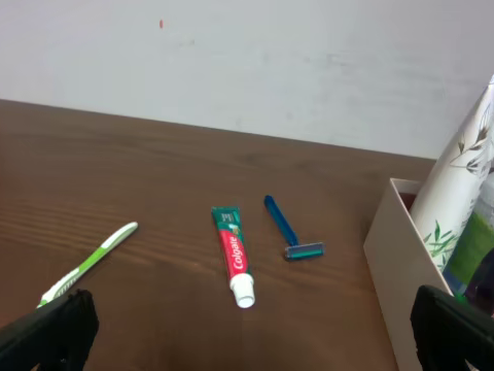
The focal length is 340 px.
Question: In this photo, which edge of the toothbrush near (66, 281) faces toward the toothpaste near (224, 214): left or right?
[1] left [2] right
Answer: [2] right

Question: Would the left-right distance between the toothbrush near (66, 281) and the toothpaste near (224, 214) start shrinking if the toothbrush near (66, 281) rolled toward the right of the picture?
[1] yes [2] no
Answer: [1] yes

